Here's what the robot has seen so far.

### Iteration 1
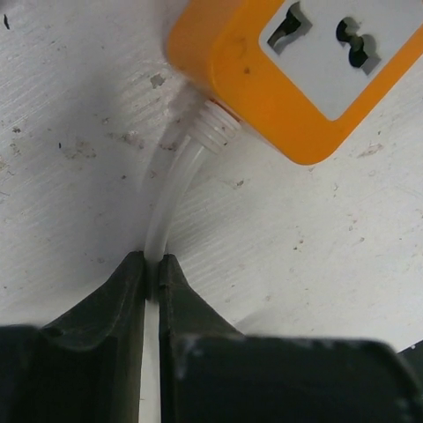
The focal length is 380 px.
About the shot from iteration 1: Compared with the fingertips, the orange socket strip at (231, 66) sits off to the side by 0.019m right.

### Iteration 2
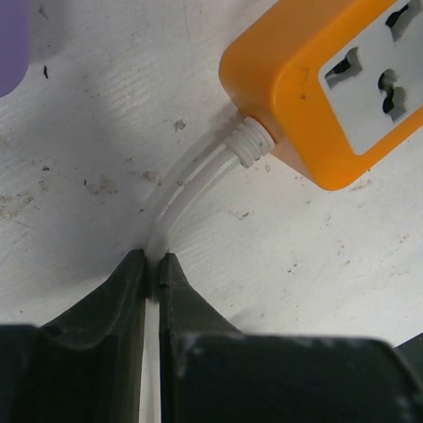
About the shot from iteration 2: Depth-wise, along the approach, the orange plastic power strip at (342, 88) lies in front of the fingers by 0.008m.

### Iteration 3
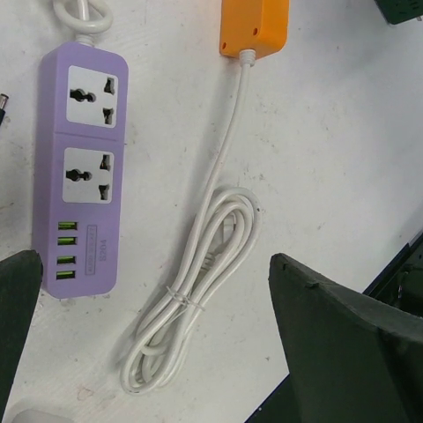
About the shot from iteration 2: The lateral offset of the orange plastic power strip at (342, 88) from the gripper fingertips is 0.051m right.
